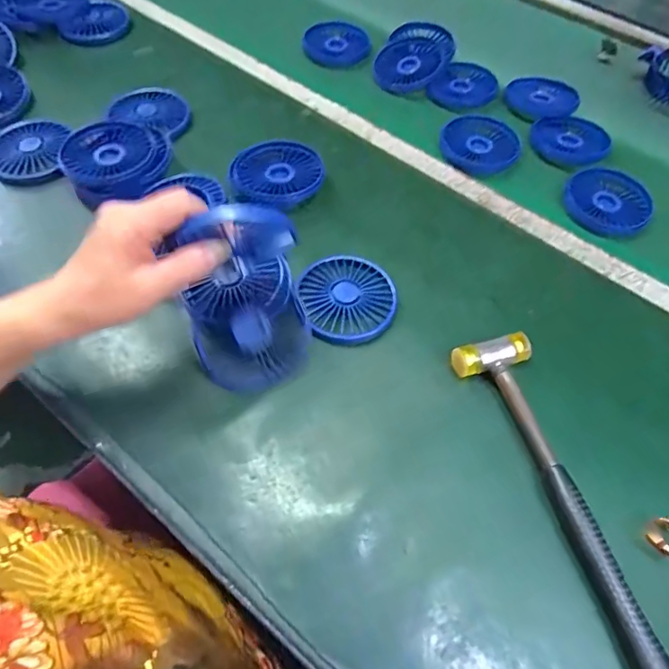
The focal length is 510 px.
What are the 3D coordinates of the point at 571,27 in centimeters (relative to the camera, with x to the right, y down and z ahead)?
(33.8, -43.7, 72.4)

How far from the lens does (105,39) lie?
0.630 meters

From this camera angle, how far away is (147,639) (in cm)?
24.8

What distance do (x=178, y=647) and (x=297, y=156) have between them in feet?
1.396

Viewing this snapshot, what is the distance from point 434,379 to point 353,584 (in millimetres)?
166

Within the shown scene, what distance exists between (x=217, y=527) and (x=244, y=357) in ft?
0.422

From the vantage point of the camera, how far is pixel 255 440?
378 millimetres

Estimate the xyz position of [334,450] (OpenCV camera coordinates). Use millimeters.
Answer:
(0, 87, 380)

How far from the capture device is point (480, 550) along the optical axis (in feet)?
1.187

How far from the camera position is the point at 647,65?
2.183ft

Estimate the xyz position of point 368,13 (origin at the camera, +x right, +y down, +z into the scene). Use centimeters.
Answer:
(6.9, -65.9, 104.4)

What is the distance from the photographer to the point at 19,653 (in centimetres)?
19.9

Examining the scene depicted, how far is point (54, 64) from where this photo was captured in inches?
24.14

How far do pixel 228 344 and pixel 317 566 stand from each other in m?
0.179

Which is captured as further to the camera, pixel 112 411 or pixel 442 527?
pixel 112 411

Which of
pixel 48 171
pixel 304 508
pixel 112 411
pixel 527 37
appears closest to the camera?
pixel 304 508

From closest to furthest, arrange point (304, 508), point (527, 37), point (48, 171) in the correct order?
point (304, 508), point (48, 171), point (527, 37)

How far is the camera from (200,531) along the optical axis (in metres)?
0.348

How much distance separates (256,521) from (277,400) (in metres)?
0.090

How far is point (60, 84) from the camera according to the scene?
611mm

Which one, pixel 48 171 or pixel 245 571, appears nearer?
pixel 245 571

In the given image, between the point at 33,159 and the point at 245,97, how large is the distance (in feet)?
0.769
